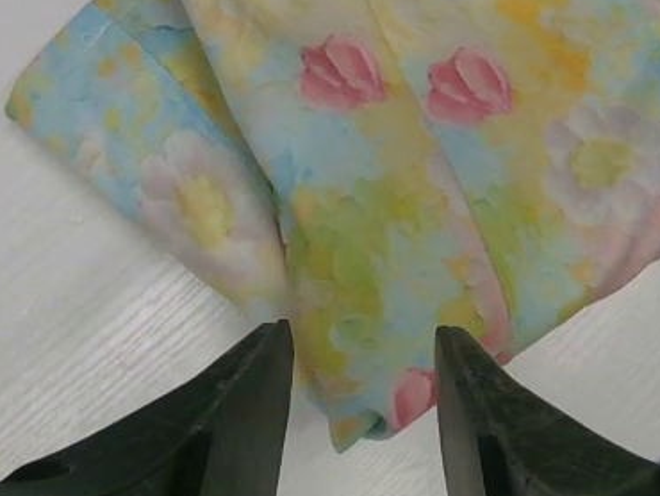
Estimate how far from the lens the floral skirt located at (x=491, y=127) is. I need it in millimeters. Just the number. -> 230
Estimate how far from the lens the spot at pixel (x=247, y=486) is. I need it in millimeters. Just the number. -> 106
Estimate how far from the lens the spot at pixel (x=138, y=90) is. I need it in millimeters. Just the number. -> 229
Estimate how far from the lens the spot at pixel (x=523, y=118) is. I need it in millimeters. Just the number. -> 232
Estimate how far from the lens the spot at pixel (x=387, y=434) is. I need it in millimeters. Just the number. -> 219
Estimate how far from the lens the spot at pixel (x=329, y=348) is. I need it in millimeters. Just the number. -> 213
